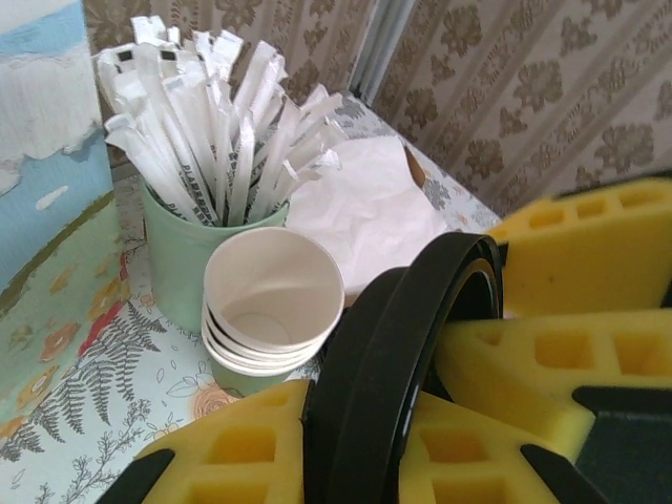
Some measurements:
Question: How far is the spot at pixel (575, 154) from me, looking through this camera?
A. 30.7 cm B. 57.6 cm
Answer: B. 57.6 cm

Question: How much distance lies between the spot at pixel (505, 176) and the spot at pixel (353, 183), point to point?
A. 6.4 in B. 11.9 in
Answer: B. 11.9 in

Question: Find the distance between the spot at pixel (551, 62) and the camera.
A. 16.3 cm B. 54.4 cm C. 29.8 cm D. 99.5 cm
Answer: B. 54.4 cm

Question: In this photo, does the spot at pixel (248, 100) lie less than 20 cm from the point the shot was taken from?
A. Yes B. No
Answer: B. No

